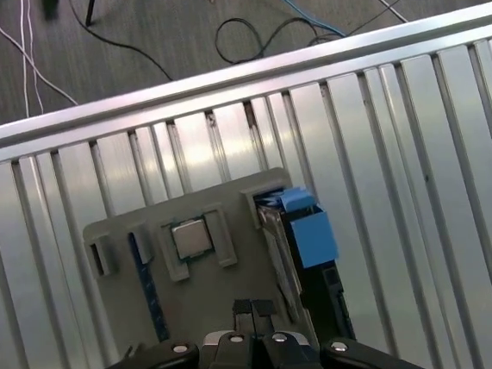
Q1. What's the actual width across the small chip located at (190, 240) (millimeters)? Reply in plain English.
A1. To grasp the small chip located at (190, 240), the gripper must open about 33 mm.

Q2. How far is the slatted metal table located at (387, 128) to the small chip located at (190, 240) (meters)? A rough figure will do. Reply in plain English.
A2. Measured in 3D, the distance from the slatted metal table located at (387, 128) to the small chip located at (190, 240) is 0.23 m.

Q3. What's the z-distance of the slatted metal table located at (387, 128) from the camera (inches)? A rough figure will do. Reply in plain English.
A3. The z-distance from the camera to the slatted metal table located at (387, 128) is 14 in.

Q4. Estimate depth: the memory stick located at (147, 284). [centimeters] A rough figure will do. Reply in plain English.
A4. In this image, the depth of the memory stick located at (147, 284) is roughly 31 cm.

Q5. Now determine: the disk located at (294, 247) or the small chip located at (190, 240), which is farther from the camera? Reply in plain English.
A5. Of the disk located at (294, 247) and the small chip located at (190, 240), the more remote from the camera is the small chip.

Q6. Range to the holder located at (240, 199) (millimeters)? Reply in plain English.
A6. The camera is separated from the holder located at (240, 199) by 332 mm.

